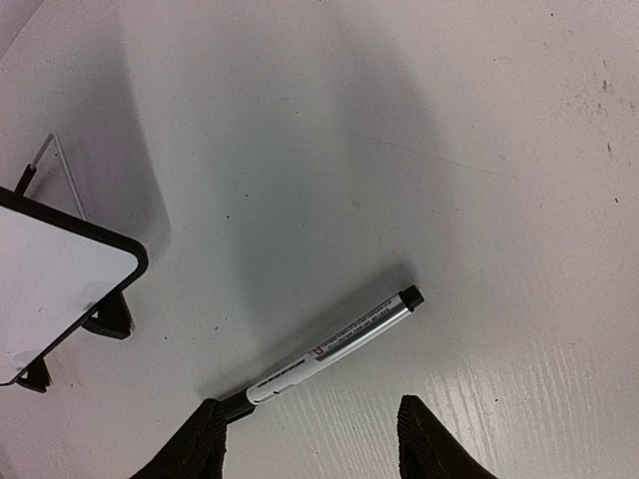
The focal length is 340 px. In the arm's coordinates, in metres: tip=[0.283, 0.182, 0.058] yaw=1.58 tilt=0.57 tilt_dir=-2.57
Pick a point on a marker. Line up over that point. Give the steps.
Marker: at (334, 344)
Spot straight below the gripper: (360, 351)
Error right in the picture ≈ -0.011 m
Error up in the picture ≈ 0.003 m
Picture right, in the arm's axes = (cos(yaw), sin(yaw)) = (cos(1.58), sin(1.58)) = (-0.009, 1.000)
Picture up, in the arm's axes = (-sin(yaw), cos(yaw)) = (-1.000, -0.009)
Move = error right × picture right + error up × picture up = -0.011 × (-0.009, 1.000) + 0.003 × (-1.000, -0.009) = (-0.003, -0.011) m
New position = tip + move = (0.283, 0.182) + (-0.003, -0.011) = (0.280, 0.171) m
Distance to move = √((-0.003)² + (-0.011)²) = 0.011 m
Lined up before moving (within 0.02 m)? 0.011 < 0.02, so yes
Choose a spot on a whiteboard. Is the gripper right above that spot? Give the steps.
Whiteboard: at (55, 270)
Spot straight below the gripper: (360, 351)
Error right in the picture ≈ -0.142 m
Error up in the picture ≈ 0.036 m
Picture right, in the arm's axes = (cos(yaw), sin(yaw)) = (cos(1.58), sin(1.58)) = (-0.009, 1.000)
Picture up, in the arm's axes = (-sin(yaw), cos(yaw)) = (-1.000, -0.009)
Move = error right × picture right + error up × picture up = -0.142 × (-0.009, 1.000) + 0.036 × (-1.000, -0.009) = (-0.035, -0.142) m
New position = tip + move = (0.283, 0.182) + (-0.035, -0.142) = (0.248, 0.040) m
Distance to move = √((-0.035)² + (-0.142)²) = 0.146 m
Lined up (within 0.02 m)? 0.146 ≥ 0.02, so no
